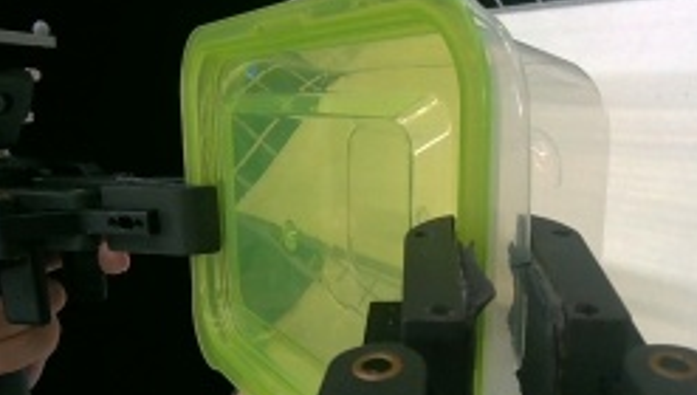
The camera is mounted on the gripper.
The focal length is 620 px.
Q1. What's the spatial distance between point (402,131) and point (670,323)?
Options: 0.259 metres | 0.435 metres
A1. 0.259 metres

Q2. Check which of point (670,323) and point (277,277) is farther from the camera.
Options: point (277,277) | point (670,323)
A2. point (670,323)

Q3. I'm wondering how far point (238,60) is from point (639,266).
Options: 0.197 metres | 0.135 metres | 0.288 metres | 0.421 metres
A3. 0.288 metres

